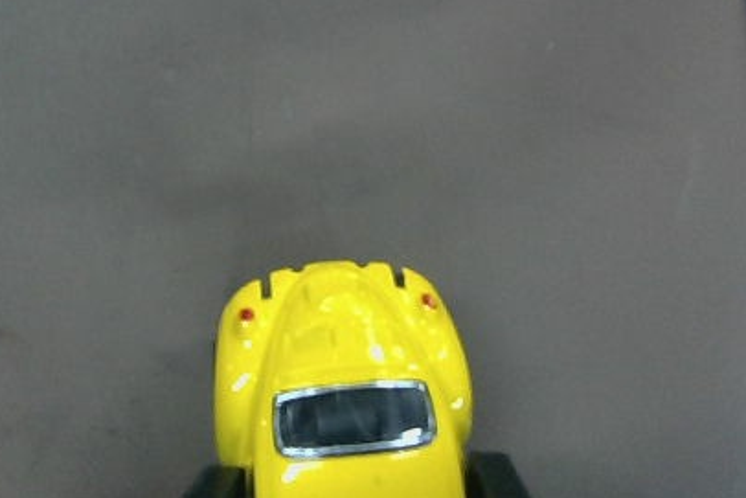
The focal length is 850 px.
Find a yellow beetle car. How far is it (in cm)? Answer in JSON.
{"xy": [344, 394], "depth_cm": 14.3}
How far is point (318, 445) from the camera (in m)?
0.140
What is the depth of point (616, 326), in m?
0.188
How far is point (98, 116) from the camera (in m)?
0.174
